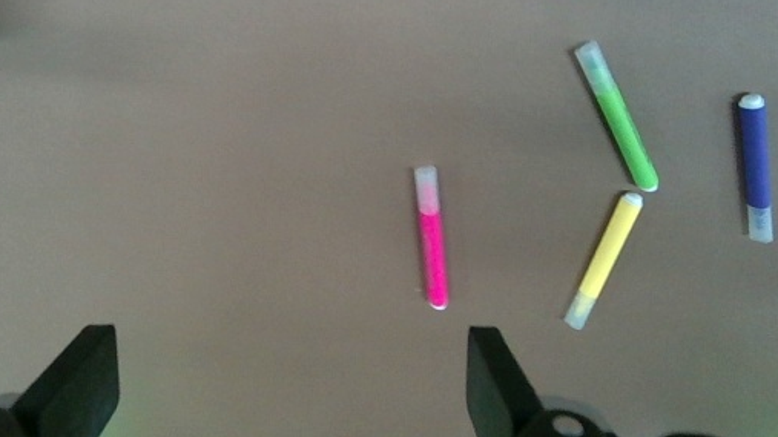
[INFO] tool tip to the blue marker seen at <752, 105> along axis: 25.6 cm
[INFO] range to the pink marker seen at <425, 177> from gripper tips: 29.2 cm
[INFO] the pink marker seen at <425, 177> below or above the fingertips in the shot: Above
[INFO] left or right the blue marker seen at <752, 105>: Right
